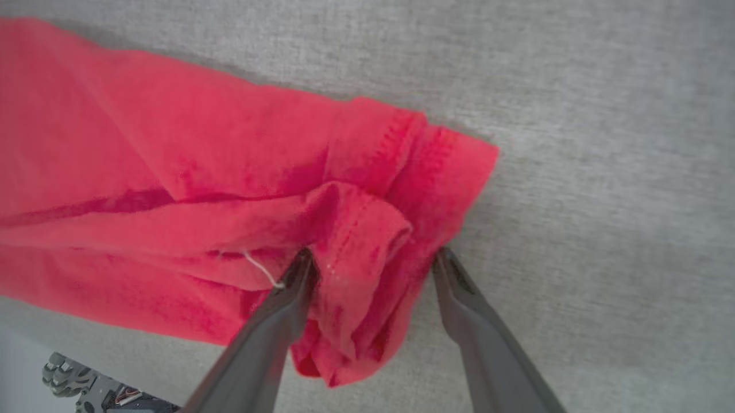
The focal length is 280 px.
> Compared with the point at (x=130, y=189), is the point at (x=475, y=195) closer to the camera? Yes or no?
yes
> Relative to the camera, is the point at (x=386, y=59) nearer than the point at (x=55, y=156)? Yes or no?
yes
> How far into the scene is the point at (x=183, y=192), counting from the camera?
3.8 inches
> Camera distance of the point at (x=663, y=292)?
3.3 inches
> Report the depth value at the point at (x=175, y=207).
3.9 inches
